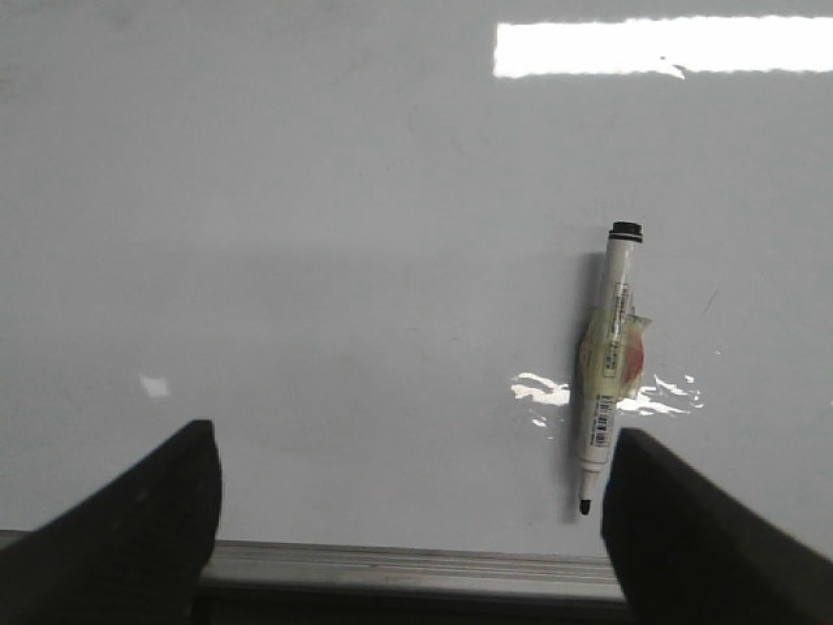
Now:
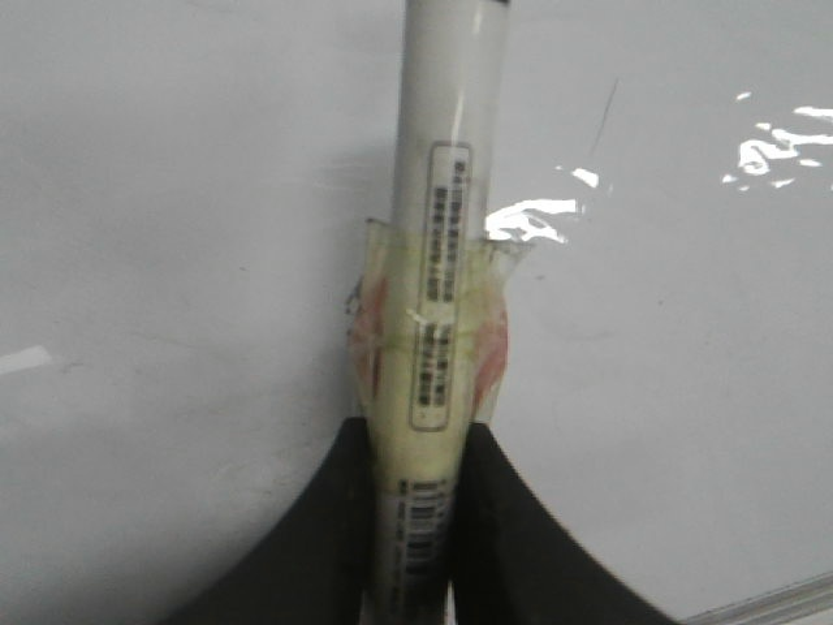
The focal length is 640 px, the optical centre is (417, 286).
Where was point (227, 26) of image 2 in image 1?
[556, 235]
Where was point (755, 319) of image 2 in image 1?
[759, 425]
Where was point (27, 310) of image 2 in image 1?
[447, 319]
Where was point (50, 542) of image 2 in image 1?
[419, 415]
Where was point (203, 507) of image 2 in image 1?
[483, 423]
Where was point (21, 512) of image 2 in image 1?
[413, 399]
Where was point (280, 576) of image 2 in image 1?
on the gripper
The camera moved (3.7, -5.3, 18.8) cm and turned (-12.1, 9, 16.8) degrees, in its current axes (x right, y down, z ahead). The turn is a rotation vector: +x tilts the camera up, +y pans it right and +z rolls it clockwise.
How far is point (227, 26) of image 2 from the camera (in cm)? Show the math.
Match in image 1: (556, 235)
Lens distortion: small
With the camera's turn undone = (556, 235) rotated by (12.1, -9, -16.8) degrees = (417, 74)
Shift in x = 417 - 227 = 190 px
Pixels from centre = 417 - 417 = 0 px
Depth = (focal length * move right - pixels from centre * move ahead) / shift = (640 * 3.7 - 0 * 18.8) / 190 = (2368 - 0) / 190 = 2368 / 190 = 12.5 cm
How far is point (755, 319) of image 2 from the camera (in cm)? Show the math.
Match in image 1: (759, 425)
Lens distortion: small
With the camera's turn undone = (759, 425) rotated by (12.1, -9, -16.8) degrees = (642, 202)
Shift in y = 202 - 319 = -117 px
Pixels from centre = 202 - 286 = -84 px
Depth = (focal length * move down - pixels from centre * move ahead) / shift = (640 * (-5.3) - (-84) * 18.8) / (-117) = (-3392 - (-1579.2)) / (-117) = -1812.8 / (-117) = 15.5 cm
